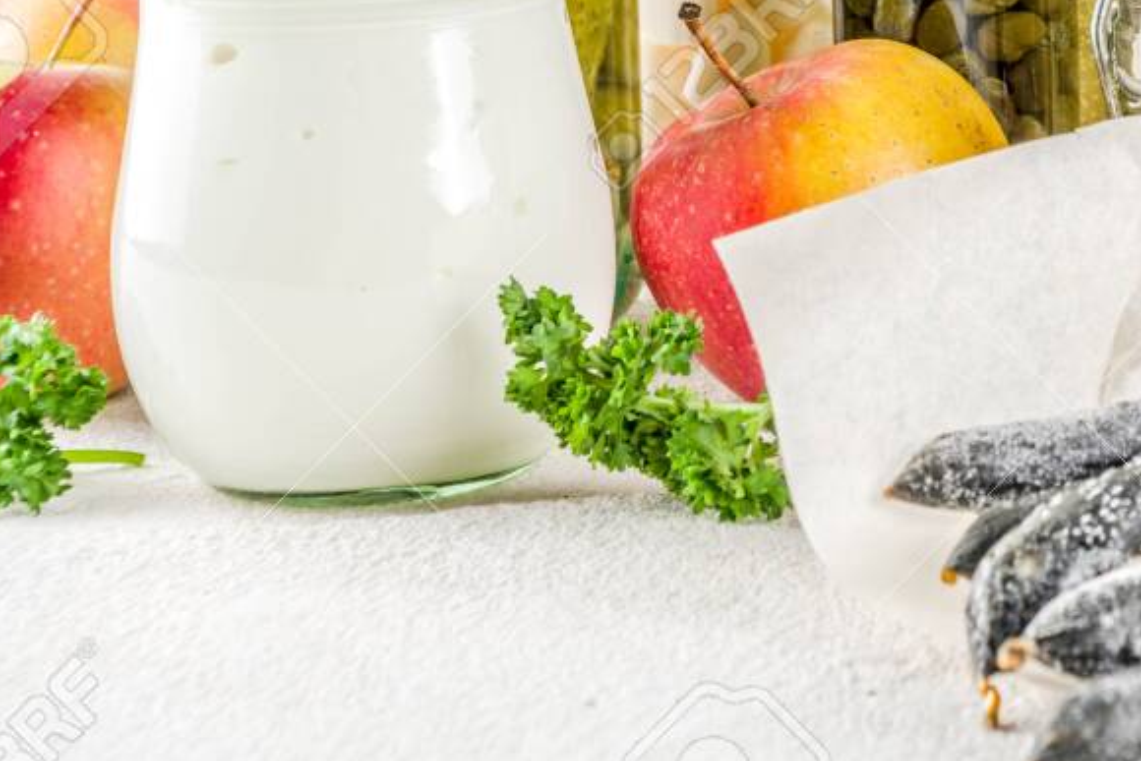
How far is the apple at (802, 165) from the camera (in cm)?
57.7
